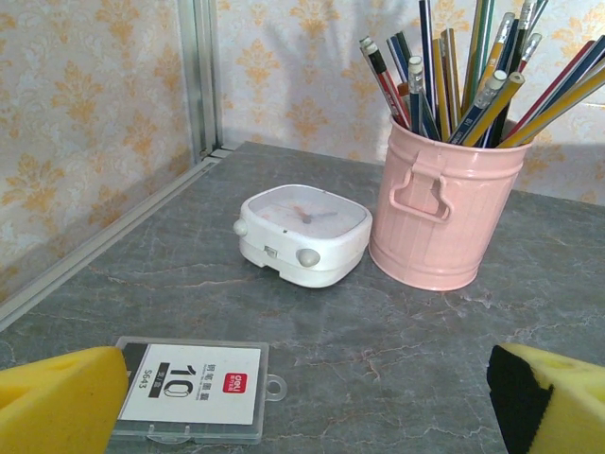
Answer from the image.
true distance the surface at (370, 317) to the surface at (66, 242): 30 centimetres
farther from lens, the surface at (46, 141) or the surface at (428, 173): the surface at (46, 141)
Euclidean distance the surface at (46, 141) to the surface at (428, 173): 31 centimetres
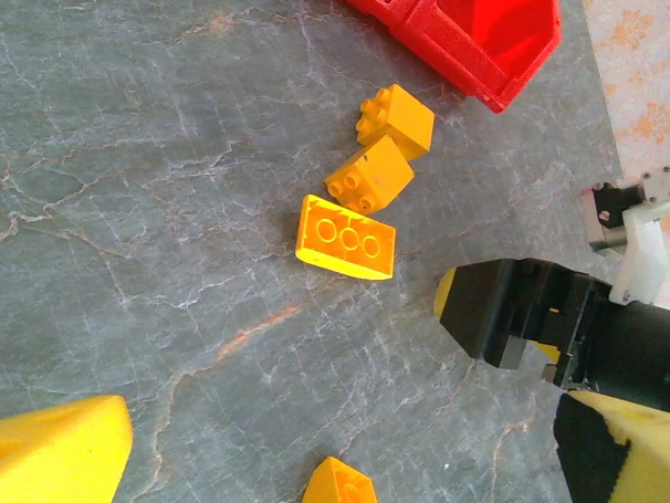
true distance the surface at (202, 52) to the surface at (50, 238): 13 centimetres
farther from lens, the surface at (50, 238) or the surface at (439, 415): the surface at (439, 415)
Euclidean distance the surface at (285, 366) to the surface at (389, 459): 9 centimetres
